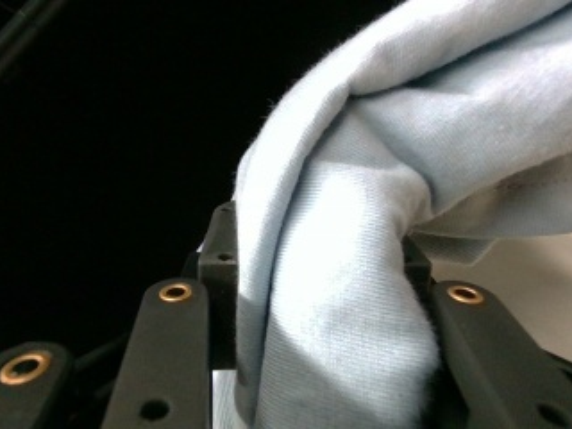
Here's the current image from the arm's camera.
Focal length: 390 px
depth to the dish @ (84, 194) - Not found
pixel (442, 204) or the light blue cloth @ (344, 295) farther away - Pixel (442, 204)
